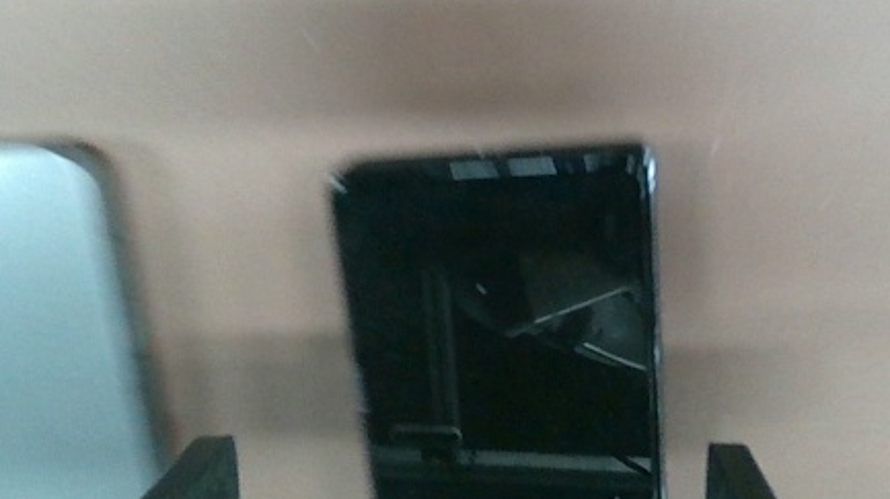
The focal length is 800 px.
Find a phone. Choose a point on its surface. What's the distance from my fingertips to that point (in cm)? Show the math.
Where the fingertips would meet: at (481, 460), depth ≈ 16.4 cm
Phone: at (498, 272), depth ≈ 16.3 cm
Ahead = object depth - fingertip depth = 16.3 - 16.4 = -0.1 cm
Right of the fingertips ≈ 0.4 cm
Down from the fingertips ≈ -3.9 cm
Total distance = √(ahead² + right² + down²) = √((-0.1)² + 0.4² + (-3.9)²) = 3.9 cm
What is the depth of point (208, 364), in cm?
18.8
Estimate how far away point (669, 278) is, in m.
0.179
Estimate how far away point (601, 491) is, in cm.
17.6
